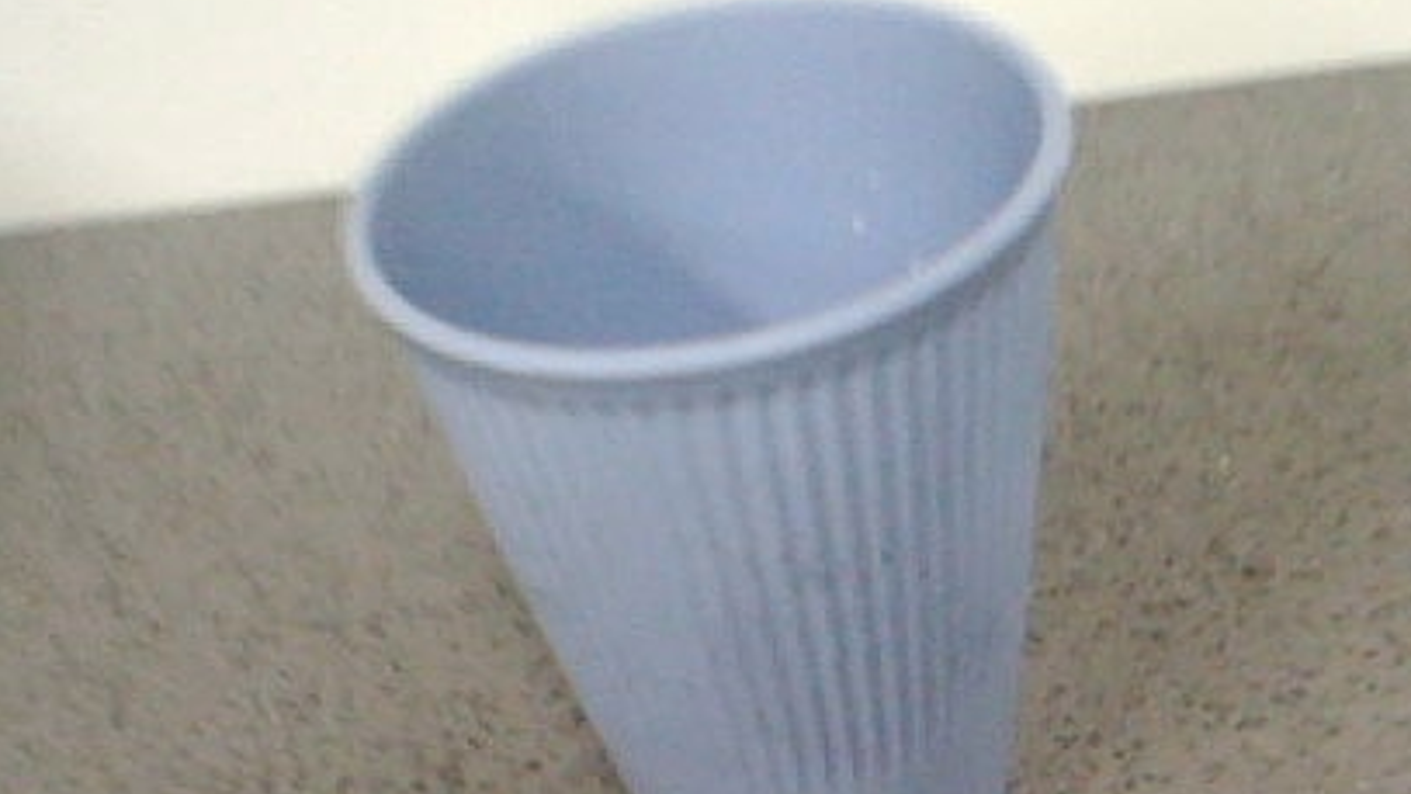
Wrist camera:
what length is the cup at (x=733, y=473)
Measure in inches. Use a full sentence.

In real life, the cup at (x=733, y=473) is about 4.3 in long.

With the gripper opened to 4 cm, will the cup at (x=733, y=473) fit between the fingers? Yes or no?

no

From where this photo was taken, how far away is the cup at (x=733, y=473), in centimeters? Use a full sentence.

Relative to the camera, the cup at (x=733, y=473) sits at a depth of 17.2 cm.

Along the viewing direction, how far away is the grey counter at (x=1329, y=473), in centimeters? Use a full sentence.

Along the camera's viewing axis, the grey counter at (x=1329, y=473) is 30.0 cm out.

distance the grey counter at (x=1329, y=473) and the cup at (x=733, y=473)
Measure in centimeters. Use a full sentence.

The cup at (x=733, y=473) lies at a distance from the grey counter at (x=1329, y=473) of about 16.3 cm.

